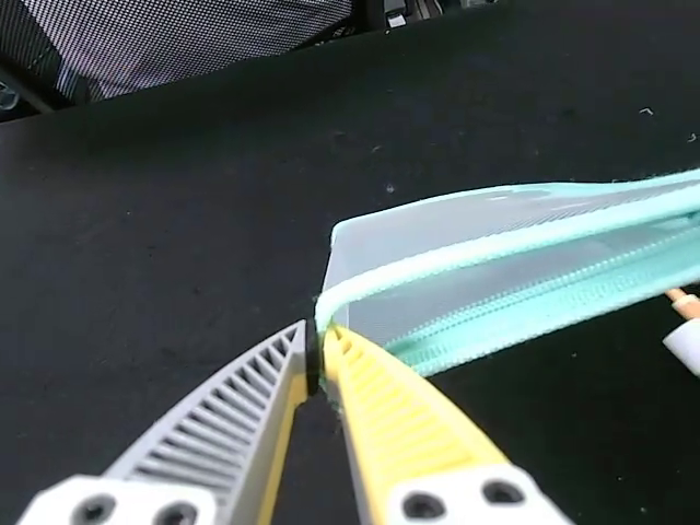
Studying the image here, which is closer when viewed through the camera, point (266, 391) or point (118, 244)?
point (266, 391)

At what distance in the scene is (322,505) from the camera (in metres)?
0.260

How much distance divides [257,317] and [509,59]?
0.287 meters

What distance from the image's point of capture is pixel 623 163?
0.317m

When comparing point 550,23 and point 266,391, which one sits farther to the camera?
point 550,23

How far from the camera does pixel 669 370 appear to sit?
0.246m

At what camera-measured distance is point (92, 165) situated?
19.92 inches

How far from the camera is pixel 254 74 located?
505 millimetres

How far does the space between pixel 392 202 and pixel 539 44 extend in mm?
187

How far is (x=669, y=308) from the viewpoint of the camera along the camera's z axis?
260 mm

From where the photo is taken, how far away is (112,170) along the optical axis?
19.37 inches

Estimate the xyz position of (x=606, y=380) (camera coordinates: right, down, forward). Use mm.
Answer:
(130, 60, 252)

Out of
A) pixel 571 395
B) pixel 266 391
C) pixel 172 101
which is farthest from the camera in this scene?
pixel 172 101

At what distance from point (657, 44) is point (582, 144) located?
0.111 metres

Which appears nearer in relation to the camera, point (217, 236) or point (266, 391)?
point (266, 391)

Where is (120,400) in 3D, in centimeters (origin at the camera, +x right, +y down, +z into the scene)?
(-15.5, 9.5, 33.7)

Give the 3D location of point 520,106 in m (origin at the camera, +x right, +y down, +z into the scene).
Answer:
(0.128, -0.116, 0.373)

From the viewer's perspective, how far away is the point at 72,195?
0.490 metres

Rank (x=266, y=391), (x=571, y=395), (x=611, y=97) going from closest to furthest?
(x=266, y=391) < (x=571, y=395) < (x=611, y=97)

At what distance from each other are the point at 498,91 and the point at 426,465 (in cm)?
36.0

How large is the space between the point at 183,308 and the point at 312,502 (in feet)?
0.567

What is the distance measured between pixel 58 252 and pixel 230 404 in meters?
0.420

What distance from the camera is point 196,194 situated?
43.4 centimetres
